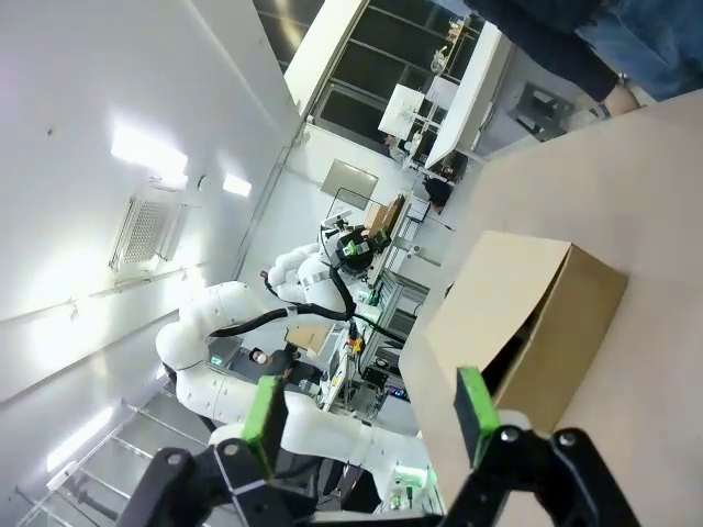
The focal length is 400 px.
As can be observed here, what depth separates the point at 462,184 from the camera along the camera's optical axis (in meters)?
4.390

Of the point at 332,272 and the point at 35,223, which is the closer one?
the point at 332,272

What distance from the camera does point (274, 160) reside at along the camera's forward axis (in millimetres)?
5437

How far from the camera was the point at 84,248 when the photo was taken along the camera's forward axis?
2.059 metres

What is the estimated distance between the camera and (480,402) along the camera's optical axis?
115 mm

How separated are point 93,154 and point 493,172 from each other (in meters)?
2.038

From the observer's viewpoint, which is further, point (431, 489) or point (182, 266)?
point (182, 266)

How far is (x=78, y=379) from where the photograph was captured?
243.3 cm

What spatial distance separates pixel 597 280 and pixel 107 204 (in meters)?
2.576

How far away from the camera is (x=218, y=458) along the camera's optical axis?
0.323ft

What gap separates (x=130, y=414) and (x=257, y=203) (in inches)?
133.90

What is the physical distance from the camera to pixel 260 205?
5.716 m

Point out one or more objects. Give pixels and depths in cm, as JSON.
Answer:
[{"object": "box", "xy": [516, 331], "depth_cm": 35.9}]

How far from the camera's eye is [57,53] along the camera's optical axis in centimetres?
118.5

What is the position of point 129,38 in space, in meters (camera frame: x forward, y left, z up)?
(1.591, 1.177, 1.219)

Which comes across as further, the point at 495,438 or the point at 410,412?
the point at 410,412

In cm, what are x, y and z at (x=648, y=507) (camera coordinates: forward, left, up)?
(19.1, -21.7, -17.4)

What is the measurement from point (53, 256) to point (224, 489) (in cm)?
236.3
